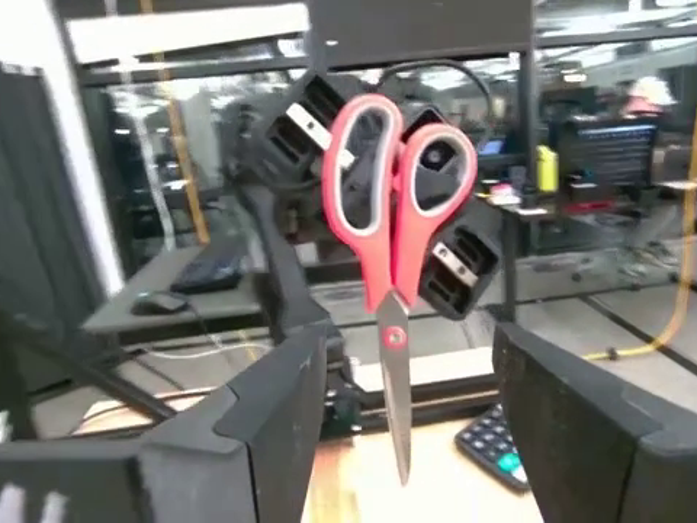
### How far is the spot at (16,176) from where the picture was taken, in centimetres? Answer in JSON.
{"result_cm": 267.0}

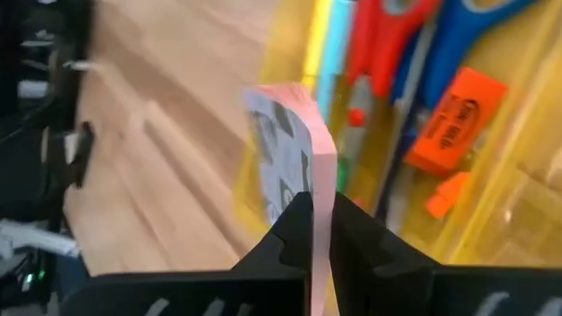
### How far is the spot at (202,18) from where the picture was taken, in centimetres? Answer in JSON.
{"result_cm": 28.0}

